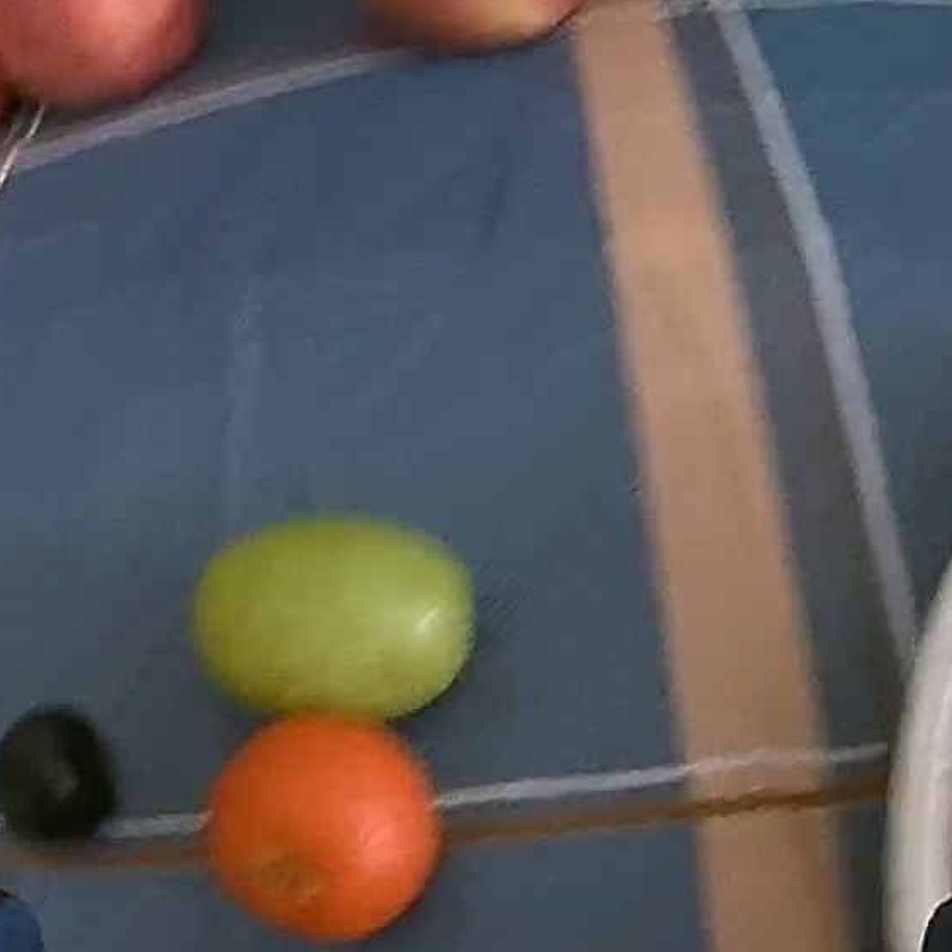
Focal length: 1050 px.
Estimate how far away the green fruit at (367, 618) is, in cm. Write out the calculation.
True span: about 5.1 cm
Edges: (194, 606), (472, 626)
Apparent span = sqrt((472 - 194)^2 + (626 - 606)^2) = 279 px
Depth = focal length * true span / apparent span = 1050 * 5.1 / 279 = 19.2 cm
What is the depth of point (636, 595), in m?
0.199
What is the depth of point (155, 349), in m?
0.253
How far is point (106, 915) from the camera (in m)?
0.196
